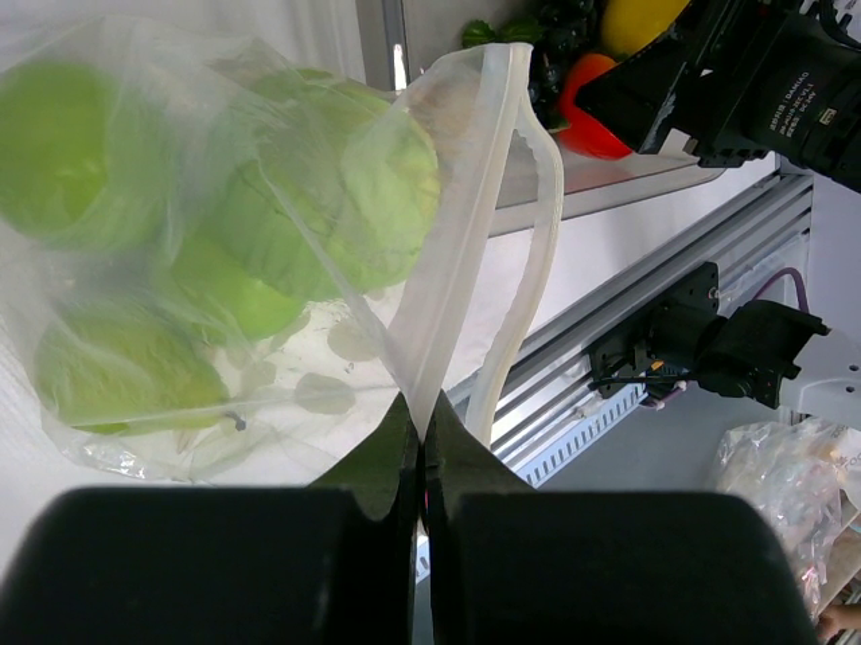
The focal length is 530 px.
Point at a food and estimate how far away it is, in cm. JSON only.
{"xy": [85, 151], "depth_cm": 25.4}
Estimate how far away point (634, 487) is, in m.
0.642
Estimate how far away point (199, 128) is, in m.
0.256
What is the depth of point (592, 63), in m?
0.358
